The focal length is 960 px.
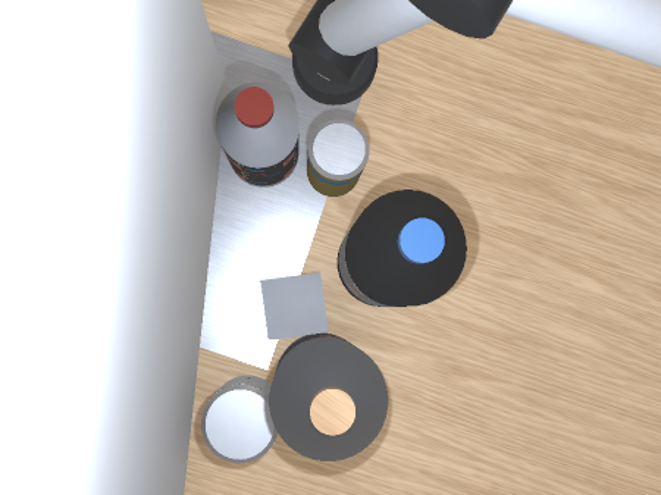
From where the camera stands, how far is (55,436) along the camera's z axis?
0.416 m

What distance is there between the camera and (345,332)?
94.6 cm

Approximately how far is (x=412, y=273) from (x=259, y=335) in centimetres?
30.3

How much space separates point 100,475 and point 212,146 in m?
0.431

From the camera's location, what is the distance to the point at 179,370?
0.791m

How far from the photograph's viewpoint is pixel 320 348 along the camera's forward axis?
27.67 inches

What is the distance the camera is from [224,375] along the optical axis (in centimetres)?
93.9

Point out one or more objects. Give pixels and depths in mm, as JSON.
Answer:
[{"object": "bottle", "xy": [259, 132], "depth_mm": 760}, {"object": "can", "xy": [240, 420], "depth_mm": 816}]

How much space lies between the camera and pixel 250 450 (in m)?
0.815

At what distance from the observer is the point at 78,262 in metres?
0.421

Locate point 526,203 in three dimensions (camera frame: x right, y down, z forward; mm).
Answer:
(197, -44, 960)

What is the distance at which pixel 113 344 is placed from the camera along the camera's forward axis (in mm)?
487

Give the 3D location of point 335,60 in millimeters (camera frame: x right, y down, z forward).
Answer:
(4, -159, 815)
